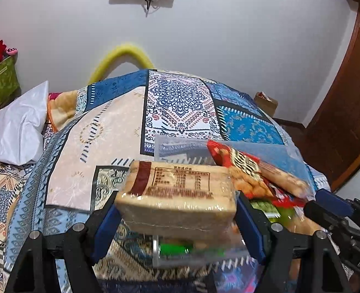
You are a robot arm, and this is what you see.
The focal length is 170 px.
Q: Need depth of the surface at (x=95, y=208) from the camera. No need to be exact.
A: Around 22 centimetres.
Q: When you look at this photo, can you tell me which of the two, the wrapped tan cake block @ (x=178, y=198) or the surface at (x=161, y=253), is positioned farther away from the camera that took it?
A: The surface at (x=161, y=253).
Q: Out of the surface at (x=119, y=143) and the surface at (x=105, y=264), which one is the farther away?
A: The surface at (x=119, y=143).
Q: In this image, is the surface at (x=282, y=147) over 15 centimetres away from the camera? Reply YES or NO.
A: YES.
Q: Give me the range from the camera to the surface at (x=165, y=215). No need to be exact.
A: Around 9 centimetres.
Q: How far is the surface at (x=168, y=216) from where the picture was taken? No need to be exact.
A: Around 9 centimetres.
